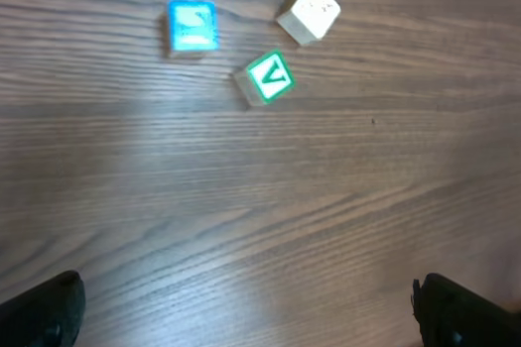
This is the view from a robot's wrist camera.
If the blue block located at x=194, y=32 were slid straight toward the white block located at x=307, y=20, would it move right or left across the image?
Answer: right
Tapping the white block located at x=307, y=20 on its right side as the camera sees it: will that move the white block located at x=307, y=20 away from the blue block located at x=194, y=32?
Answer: no
